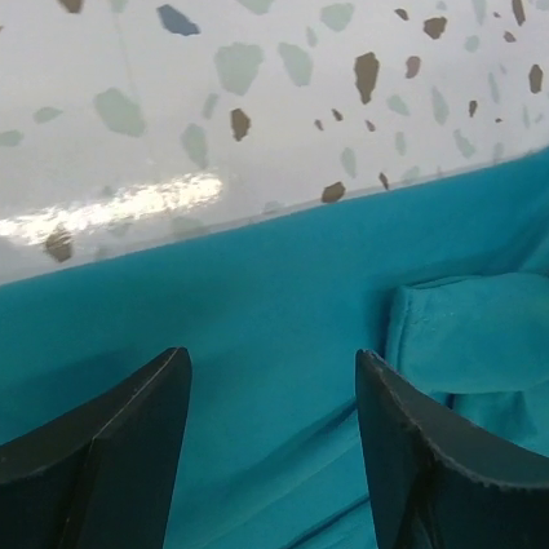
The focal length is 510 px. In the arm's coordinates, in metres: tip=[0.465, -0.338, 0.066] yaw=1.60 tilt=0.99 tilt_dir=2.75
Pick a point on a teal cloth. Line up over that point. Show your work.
Teal cloth: pixel (271, 302)
Spot straight below the gripper: (208, 343)
Gap right in the picture ≈ 0.026 m
Gap up in the picture ≈ 0.014 m
Picture right, in the arm's axes = (cos(yaw), sin(yaw)) = (cos(1.60), sin(1.60)) = (-0.029, 1.000)
Picture up, in the arm's axes = (-sin(yaw), cos(yaw)) = (-1.000, -0.029)
Move = gap right × picture right + gap up × picture up = 0.026 × (-0.029, 1.000) + 0.014 × (-1.000, -0.029) = (-0.015, 0.026) m
New position = tip + move = (0.465, -0.338) + (-0.015, 0.026) = (0.450, -0.312) m
Distance to move = √((-0.015)² + 0.026²) = 0.030 m
Already lined up (within 0.02 m)? 0.030 ≥ 0.02, so no
